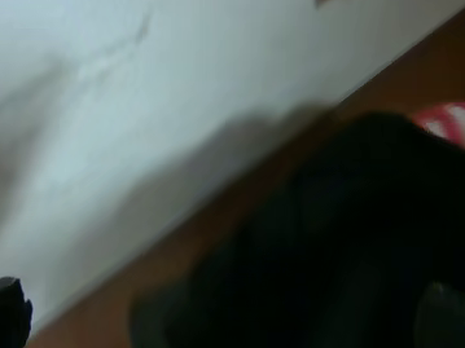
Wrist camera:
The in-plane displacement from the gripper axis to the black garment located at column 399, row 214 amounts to 7.3 centimeters right and 2.5 centimeters down.
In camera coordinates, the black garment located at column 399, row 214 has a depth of 17.2 centimeters.
